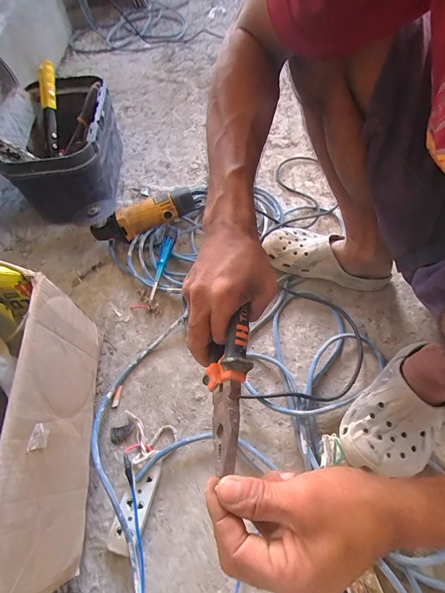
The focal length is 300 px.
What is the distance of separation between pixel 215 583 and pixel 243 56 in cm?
62.5

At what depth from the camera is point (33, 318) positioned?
35.8 cm

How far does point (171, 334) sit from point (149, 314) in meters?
0.07

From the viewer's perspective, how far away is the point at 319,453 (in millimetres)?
451

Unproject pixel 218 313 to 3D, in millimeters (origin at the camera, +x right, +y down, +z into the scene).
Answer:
(-4, 15, 259)

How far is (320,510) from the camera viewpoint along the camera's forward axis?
0.587 feet

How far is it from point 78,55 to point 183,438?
1276 mm

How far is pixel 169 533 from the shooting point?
0.41m

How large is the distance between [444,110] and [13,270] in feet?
1.59

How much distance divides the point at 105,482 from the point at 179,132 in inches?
34.82

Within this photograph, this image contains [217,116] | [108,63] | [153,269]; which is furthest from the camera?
[108,63]

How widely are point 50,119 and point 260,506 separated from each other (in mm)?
906

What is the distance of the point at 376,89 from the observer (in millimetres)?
320

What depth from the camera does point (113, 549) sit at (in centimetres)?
40.3

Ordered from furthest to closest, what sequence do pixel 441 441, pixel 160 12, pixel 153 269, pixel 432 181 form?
pixel 160 12
pixel 153 269
pixel 441 441
pixel 432 181

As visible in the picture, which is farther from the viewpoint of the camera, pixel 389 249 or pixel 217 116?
pixel 389 249

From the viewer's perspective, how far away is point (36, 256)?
67.6 centimetres

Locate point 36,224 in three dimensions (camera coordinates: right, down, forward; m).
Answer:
(-0.446, -0.172, 0.709)

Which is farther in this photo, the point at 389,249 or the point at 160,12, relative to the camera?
the point at 160,12

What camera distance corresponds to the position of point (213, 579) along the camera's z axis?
38.9 cm

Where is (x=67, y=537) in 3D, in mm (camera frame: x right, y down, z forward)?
(-190, 295, 362)

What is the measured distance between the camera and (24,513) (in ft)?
0.98

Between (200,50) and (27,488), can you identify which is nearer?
(27,488)
